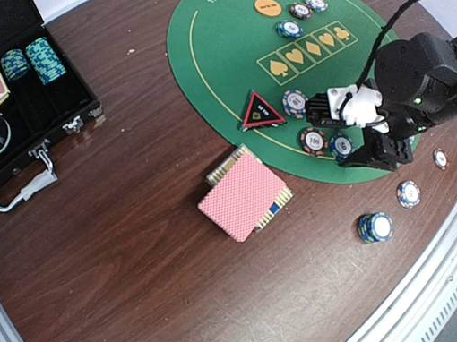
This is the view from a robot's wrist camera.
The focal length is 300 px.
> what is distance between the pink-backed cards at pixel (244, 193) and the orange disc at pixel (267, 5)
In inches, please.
14.7
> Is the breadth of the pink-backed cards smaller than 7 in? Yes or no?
yes
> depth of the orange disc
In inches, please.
17.8
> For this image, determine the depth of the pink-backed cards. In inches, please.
13.5
